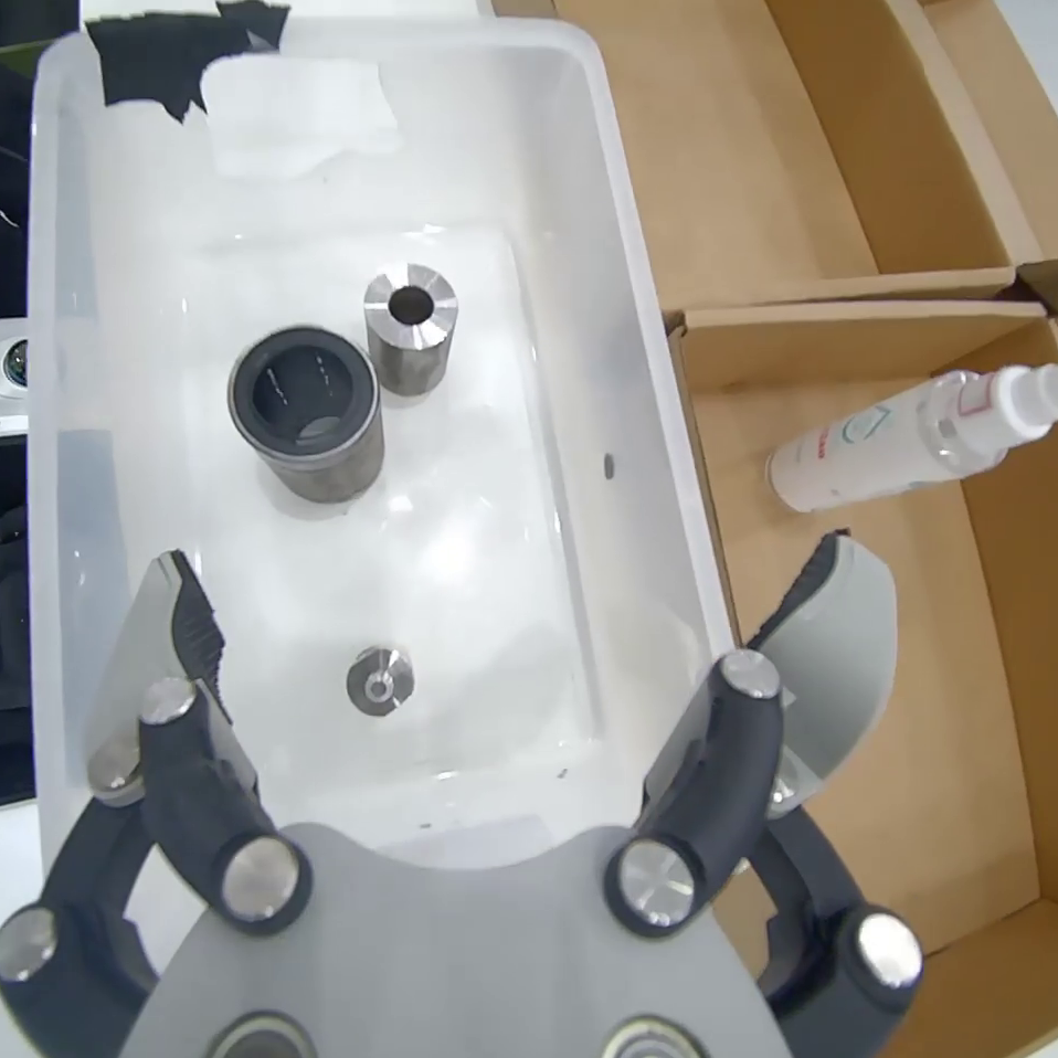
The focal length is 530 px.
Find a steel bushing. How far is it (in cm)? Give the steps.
Location: (410, 331)
Endpoints: (406, 269), (420, 394)
Apparent size = √((420 − 406)² + (394 − 269)²) = 126 px
Physical size ≈ 5.5 cm
Distance = focal length × physical size / apparent size = 530 × 5.5 / 126 = 23.1 cm
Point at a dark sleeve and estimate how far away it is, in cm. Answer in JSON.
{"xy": [305, 410], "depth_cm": 22.2}
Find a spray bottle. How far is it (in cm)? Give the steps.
Location: (910, 442)
Endpoints: (930, 379), (962, 478)
Apparent size = √((962 − 930)² + (478 − 379)²) = 104 px
Physical size ≈ 3.9 cm
Distance = focal length × physical size / apparent size = 530 × 3.9 / 104 = 19.9 cm
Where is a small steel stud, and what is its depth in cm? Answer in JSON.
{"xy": [381, 679], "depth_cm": 19.5}
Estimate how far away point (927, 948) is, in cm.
24.7
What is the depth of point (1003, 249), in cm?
24.4
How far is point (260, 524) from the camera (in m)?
0.241
